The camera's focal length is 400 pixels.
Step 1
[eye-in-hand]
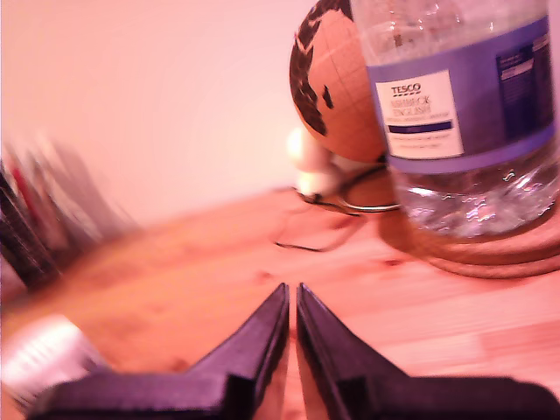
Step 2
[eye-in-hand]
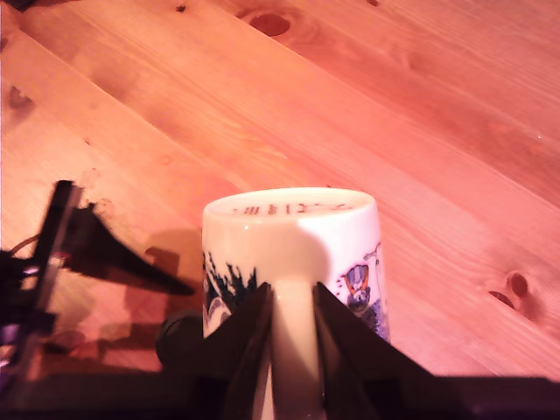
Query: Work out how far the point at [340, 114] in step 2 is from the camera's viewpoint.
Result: Estimated at 34.9 cm.
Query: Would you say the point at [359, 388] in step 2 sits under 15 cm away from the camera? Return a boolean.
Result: true
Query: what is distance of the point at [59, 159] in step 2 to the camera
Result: Somewhere near 33.7 cm.
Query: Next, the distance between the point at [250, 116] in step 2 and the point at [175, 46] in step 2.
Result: I'd say 11.0 cm.
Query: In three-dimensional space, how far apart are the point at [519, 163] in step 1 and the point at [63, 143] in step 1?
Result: 81.6 cm
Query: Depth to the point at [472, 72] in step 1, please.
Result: Roughly 30.2 cm from the viewpoint.
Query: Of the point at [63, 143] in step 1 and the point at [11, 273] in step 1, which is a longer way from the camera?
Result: The point at [63, 143] in step 1 is further.
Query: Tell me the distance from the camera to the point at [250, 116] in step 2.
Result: Approximately 35.0 cm.
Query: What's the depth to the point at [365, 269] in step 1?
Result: 43.9 cm or so.
